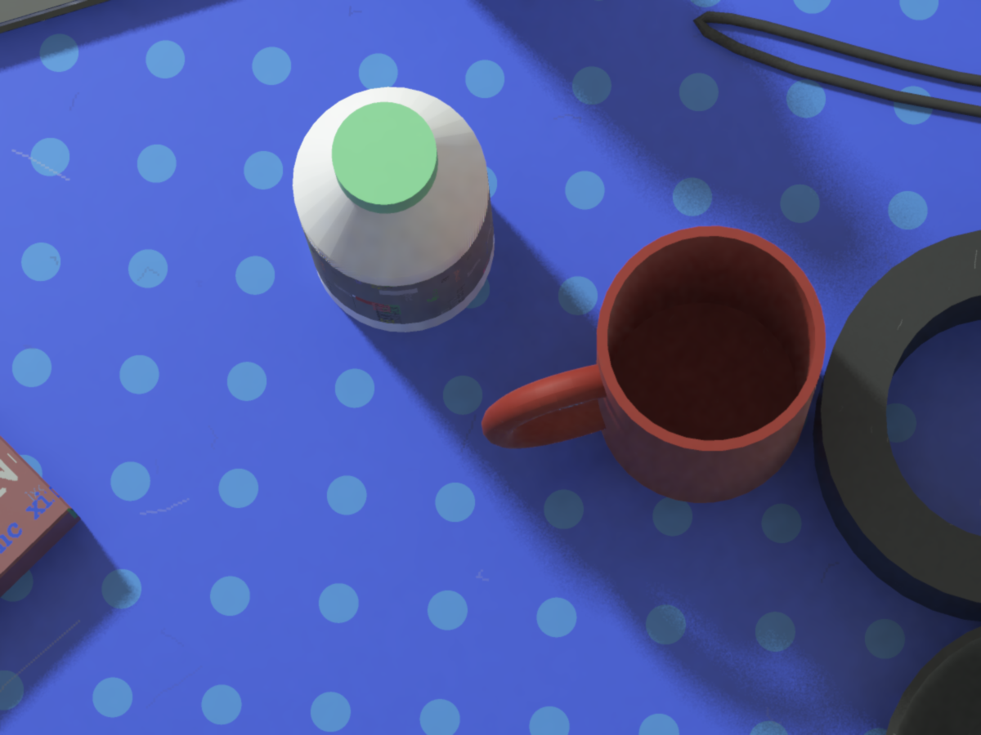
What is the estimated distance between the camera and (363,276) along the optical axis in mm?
1274

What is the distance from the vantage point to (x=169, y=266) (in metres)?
1.366

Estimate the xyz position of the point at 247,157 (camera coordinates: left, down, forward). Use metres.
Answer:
(0.077, -0.066, 1.371)

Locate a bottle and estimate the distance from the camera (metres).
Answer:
(396, 208), 1.240 metres

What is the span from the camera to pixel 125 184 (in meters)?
1.370

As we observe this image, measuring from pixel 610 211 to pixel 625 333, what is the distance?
0.045 meters

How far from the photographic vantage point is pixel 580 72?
4.505ft

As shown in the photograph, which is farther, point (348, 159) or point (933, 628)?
point (933, 628)

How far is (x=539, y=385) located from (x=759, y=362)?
0.115 meters

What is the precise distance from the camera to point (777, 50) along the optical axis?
1.373m

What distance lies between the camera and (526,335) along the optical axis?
135.9cm

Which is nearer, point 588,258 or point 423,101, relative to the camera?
point 423,101

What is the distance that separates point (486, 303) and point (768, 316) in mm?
91

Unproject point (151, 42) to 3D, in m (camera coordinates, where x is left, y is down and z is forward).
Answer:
(0.107, -0.103, 1.378)

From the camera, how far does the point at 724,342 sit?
135.4cm

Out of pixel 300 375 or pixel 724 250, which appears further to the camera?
pixel 300 375

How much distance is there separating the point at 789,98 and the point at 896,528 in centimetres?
15.4

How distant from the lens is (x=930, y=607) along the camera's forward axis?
4.387ft
